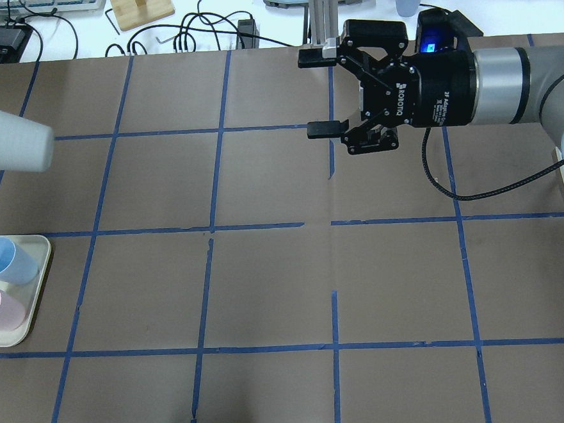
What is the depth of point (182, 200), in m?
0.928
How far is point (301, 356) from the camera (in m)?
0.779
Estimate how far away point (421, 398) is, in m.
0.744
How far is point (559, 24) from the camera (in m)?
1.165
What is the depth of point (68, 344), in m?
0.814
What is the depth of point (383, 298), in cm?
81.8
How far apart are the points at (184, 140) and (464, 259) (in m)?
0.644
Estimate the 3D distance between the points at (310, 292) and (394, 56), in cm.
49.6
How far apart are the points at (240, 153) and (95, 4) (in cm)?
75.7
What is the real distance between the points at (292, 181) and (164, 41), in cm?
63.2
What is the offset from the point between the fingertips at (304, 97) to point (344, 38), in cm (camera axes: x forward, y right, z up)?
-6.7, 3.9, 3.4
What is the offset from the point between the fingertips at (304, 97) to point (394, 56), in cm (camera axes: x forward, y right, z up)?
-4.6, 8.9, 2.6
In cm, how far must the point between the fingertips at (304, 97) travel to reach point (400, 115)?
10.5
